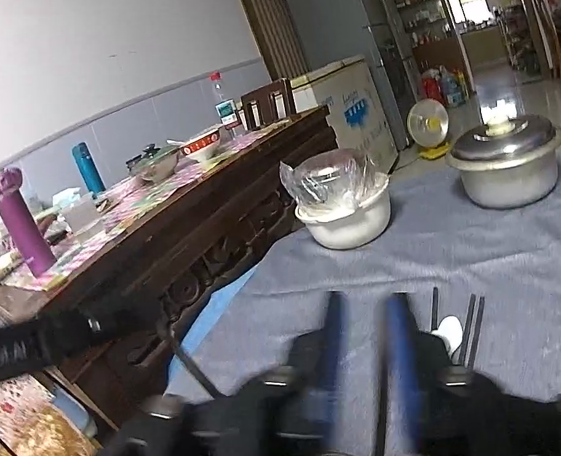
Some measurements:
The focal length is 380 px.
The spot at pixel (248, 302) and the spot at pixel (277, 39): which is further from the camera?
A. the spot at pixel (277, 39) B. the spot at pixel (248, 302)

A

The spot at pixel (253, 404) and the spot at pixel (165, 258): which is further from the camera?
A. the spot at pixel (253, 404) B. the spot at pixel (165, 258)

B

The spot at pixel (177, 161) and the spot at pixel (326, 77): which is further from the camera?
A. the spot at pixel (177, 161) B. the spot at pixel (326, 77)

B

Given 1000 millimeters, is the spot at pixel (221, 34) nearer the camera than that?
A. No B. Yes

A

What's the 3D distance the spot at pixel (253, 404) to the spot at pixel (221, 34)?
A. 1736 millimeters B. 2576 millimeters

B

Judging from the image, how far is the spot at pixel (326, 77) from the spot at pixel (248, 302)?
A. 159 millimeters B. 347 millimeters C. 1656 millimeters D. 757 millimeters

C

